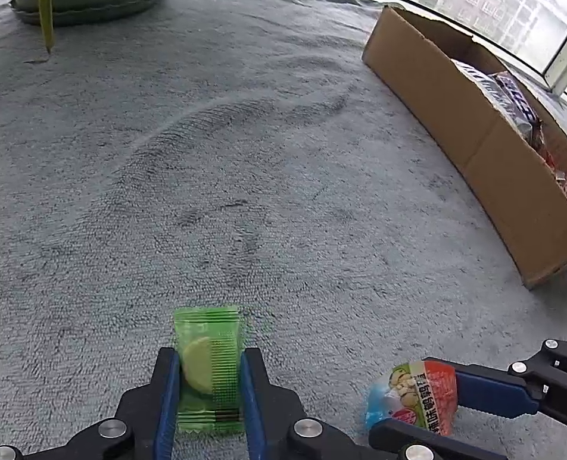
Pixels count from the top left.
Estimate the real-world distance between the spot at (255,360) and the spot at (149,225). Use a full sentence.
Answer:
The distance of the spot at (255,360) from the spot at (149,225) is about 0.077 meters.
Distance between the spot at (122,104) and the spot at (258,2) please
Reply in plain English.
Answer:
Straight-line distance, the spot at (122,104) to the spot at (258,2): 0.252 meters.
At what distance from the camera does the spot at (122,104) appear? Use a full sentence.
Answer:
The distance between the camera and the spot at (122,104) comes out to 0.190 meters.
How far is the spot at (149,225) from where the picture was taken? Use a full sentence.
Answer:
From the lens, the spot at (149,225) is about 0.150 meters away.
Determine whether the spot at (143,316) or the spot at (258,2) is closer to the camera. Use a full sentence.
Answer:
Looking at the spot at (143,316) and the spot at (258,2), the camera sits closer to the spot at (143,316).
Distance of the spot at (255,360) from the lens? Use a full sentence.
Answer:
Measured from the camera, the spot at (255,360) is 0.108 meters away.
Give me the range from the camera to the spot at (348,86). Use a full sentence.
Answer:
In this image, the depth of the spot at (348,86) is roughly 0.277 meters.
